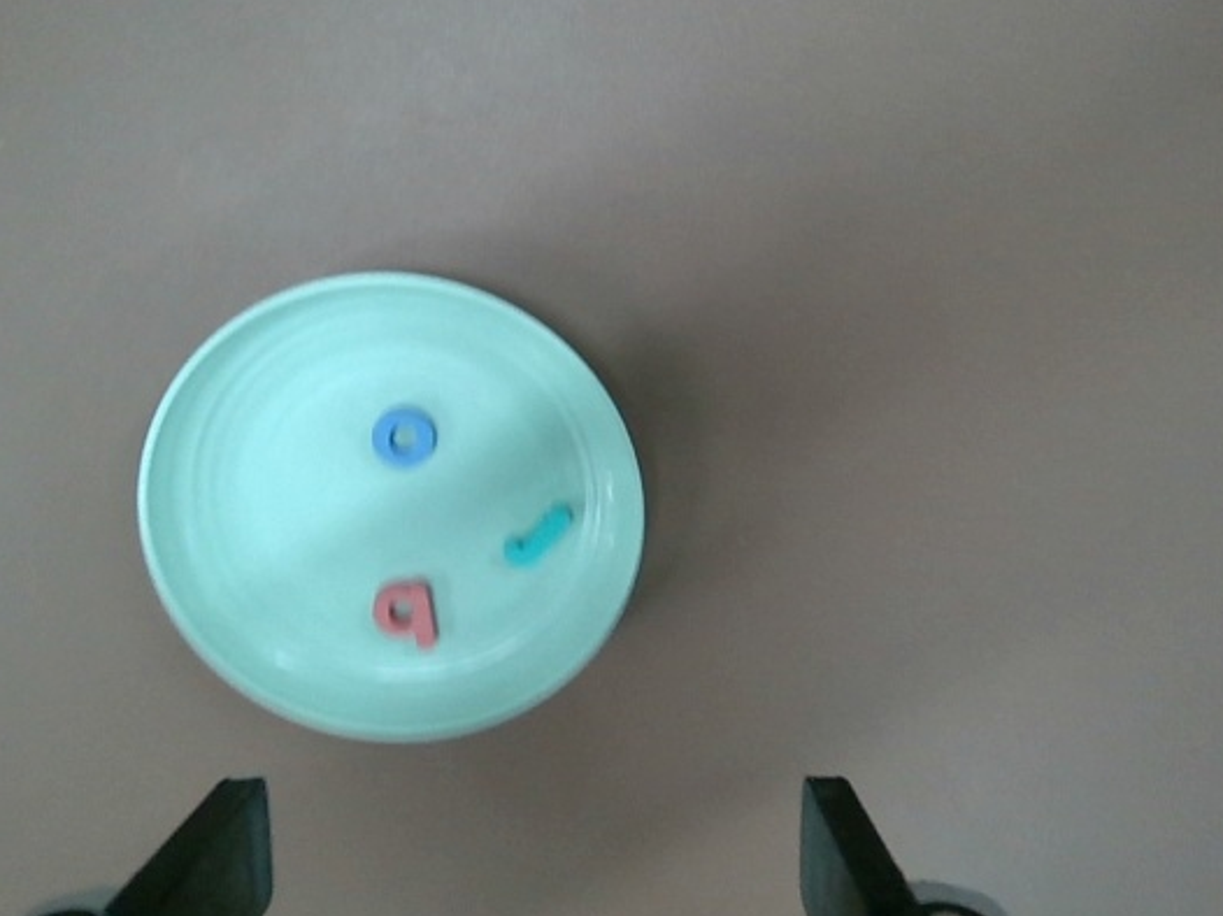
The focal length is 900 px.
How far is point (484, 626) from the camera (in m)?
0.397
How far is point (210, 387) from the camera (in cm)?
34.9
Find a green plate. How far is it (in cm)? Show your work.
Position in the image: (380, 440)
Opposite edges: (138, 507), (642, 507)
Span in the image = 642 - 138 = 504 px
True span ≈ 19.9 cm
Depth = focal length * true span / span in the image = 900 * 19.9 / 504 = 35.5 cm
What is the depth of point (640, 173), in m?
0.355
